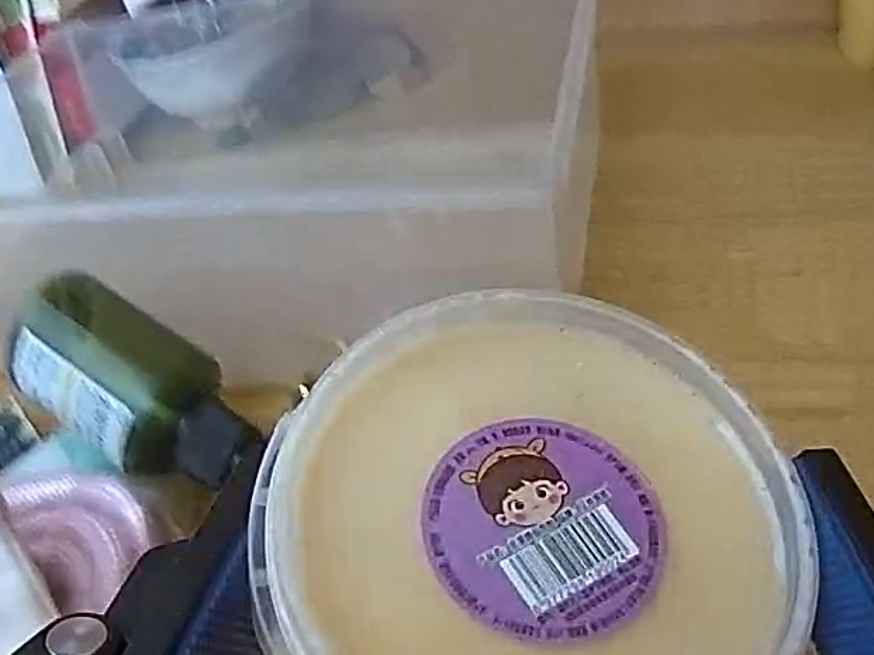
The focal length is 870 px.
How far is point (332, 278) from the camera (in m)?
0.223
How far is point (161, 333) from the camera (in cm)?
22.4
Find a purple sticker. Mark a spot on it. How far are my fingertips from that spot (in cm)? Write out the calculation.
Where the fingertips would meet: pixel (541, 489), depth ≈ 12.9 cm
Purple sticker: pixel (545, 528), depth ≈ 9.5 cm
Forward = object depth − fingertip depth = 9.5 − 12.9 = -3.4 cm
Right of the fingertips ≈ 0.0 cm
Down from the fingertips ≈ -0.5 cm
Distance = √(forward² + right² + down²) = √((-3.4)² + 0.0² + (-0.5)²) = 3.4 cm
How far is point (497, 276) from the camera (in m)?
0.216
